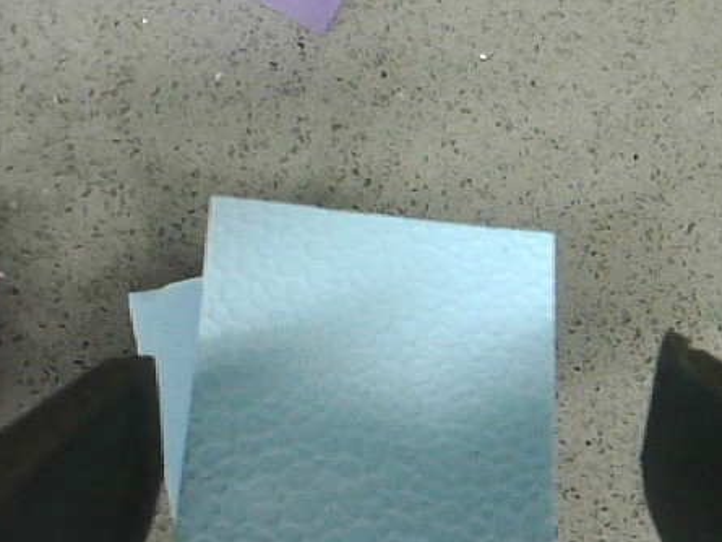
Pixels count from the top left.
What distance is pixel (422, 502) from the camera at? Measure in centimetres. 12.8 cm
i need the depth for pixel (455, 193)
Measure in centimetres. 26.7 cm
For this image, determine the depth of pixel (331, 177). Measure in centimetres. 25.9 cm
